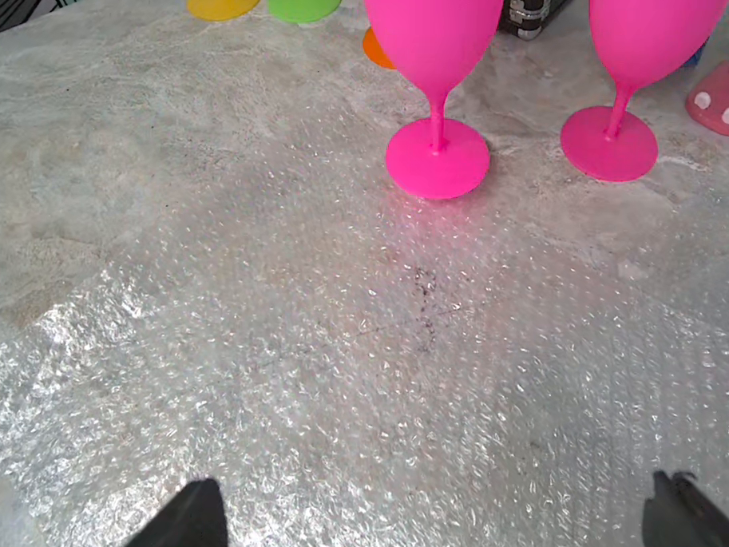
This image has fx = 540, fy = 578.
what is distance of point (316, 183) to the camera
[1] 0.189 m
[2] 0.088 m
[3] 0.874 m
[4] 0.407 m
4
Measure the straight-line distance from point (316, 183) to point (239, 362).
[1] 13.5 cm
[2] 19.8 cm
1
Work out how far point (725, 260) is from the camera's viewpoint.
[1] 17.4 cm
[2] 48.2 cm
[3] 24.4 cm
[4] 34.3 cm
4
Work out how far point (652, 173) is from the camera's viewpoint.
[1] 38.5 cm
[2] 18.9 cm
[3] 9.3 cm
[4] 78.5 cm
1
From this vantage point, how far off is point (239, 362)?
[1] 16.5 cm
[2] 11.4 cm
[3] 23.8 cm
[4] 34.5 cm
4
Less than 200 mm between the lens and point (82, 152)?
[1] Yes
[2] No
2
